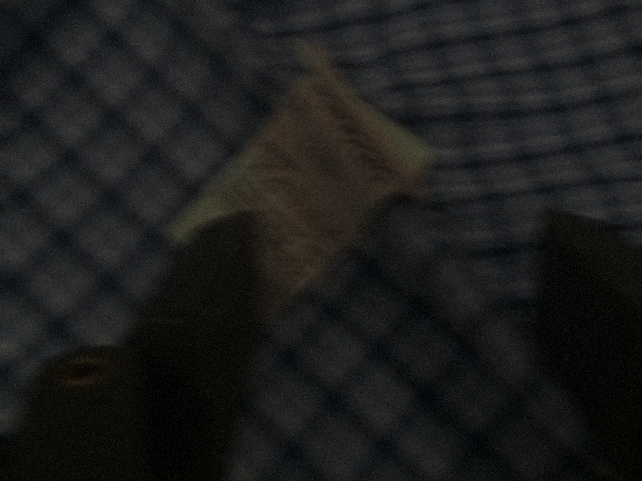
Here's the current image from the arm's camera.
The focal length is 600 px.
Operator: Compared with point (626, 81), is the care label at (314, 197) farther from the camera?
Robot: No
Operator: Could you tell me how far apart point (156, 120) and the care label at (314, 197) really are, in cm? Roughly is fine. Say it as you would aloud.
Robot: Three centimetres
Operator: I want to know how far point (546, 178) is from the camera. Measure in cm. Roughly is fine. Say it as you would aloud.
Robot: Twelve centimetres
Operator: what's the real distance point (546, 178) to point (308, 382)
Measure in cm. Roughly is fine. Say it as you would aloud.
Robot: Six centimetres
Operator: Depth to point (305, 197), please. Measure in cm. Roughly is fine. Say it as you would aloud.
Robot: Eleven centimetres
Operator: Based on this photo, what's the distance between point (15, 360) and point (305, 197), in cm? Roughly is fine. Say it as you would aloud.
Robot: Five centimetres
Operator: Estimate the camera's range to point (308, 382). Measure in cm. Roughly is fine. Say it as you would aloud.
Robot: Ten centimetres
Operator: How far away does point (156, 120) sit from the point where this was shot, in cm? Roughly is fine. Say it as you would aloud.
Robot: Eleven centimetres
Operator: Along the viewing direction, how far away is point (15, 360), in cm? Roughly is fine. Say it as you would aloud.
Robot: Ten centimetres
